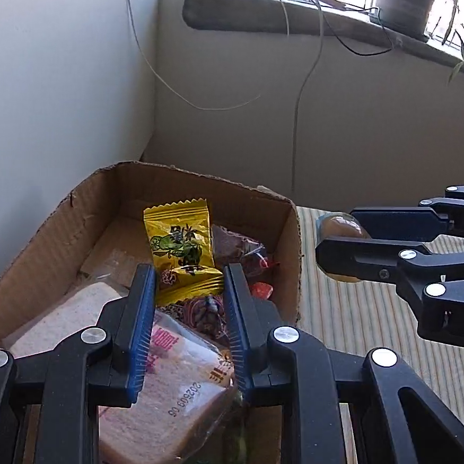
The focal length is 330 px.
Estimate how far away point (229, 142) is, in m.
0.689
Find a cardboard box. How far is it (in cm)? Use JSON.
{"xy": [99, 218], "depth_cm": 28.0}
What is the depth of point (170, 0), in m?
0.544
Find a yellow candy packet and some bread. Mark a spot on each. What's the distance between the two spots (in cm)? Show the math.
Yellow candy packet: at (176, 228), depth ≈ 13.2 cm
Bread: at (188, 391), depth ≈ 13.2 cm
Gap across the image ≈ 7.8 cm
Depth gap = 13.2 − 13.2 = 0.0 cm
Straight-line distance = √(gap across the image² + depth gap²) = √(7.8² + 0.0²) = 7.8 cm
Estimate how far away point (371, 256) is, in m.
0.123
